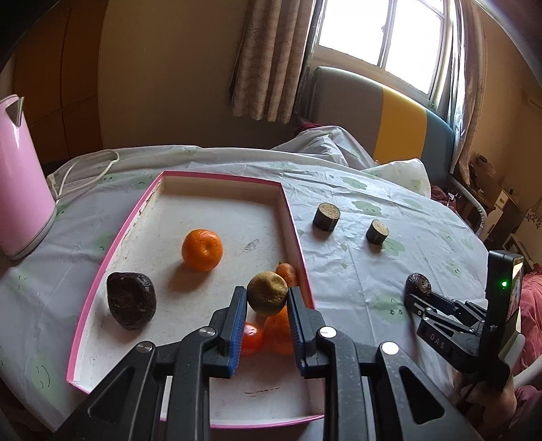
How far from the camera would you say the spot at pixel column 272, row 142 is? 117.3cm
Can you tell how far the spot at pixel column 339, row 205 is from the camera? 35.2cm
Depth of the spot at pixel column 355, row 275 from the viewer? 23.8cm
